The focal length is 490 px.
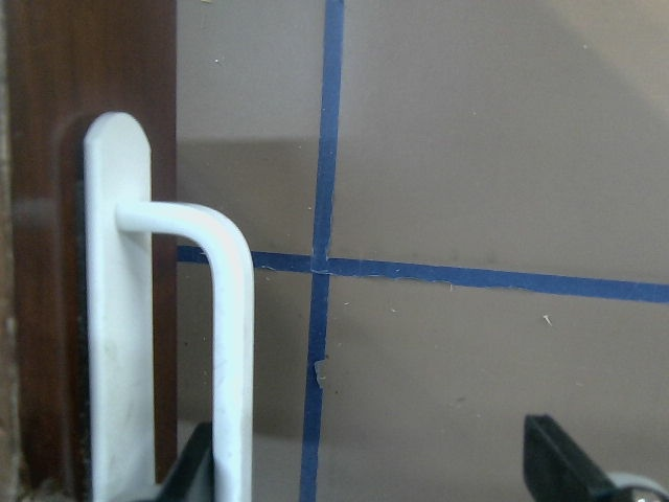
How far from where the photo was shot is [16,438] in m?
0.104

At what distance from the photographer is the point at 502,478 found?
0.267 metres

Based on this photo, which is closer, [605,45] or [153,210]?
[153,210]

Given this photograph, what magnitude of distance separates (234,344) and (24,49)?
0.258 ft

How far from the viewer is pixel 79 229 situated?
0.381 ft

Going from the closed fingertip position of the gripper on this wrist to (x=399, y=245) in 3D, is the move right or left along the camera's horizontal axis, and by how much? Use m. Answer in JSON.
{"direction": "right", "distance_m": 0.022}

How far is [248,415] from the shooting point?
0.417ft

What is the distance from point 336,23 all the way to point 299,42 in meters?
0.022

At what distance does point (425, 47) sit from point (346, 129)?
0.058 meters

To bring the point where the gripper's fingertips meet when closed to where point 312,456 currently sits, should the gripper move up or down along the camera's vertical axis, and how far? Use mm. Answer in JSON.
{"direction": "down", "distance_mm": 60}

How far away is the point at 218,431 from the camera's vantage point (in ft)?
0.408

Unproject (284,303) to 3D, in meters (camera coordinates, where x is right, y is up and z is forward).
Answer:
(-0.029, -0.029, 0.275)

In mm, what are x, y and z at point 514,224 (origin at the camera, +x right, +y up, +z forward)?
(94, 15, 255)

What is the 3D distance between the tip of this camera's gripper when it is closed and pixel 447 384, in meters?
0.118

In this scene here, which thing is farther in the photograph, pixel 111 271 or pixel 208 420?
pixel 208 420

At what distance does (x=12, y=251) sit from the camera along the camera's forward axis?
100 mm

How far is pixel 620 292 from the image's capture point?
0.822 ft

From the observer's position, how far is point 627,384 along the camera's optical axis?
25.4cm

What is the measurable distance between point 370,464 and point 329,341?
2.94 inches

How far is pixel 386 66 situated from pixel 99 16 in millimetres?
168

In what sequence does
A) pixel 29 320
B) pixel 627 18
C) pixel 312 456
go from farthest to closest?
pixel 312 456
pixel 627 18
pixel 29 320

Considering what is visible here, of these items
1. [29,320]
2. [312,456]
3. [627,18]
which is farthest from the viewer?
[312,456]

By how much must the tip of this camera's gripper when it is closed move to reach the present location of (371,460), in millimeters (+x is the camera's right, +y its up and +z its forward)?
(8, -60, 116)

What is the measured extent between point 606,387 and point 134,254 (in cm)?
24.5

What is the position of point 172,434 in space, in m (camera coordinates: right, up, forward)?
(-0.055, -0.061, 0.163)

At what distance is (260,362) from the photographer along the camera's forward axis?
28.0 cm
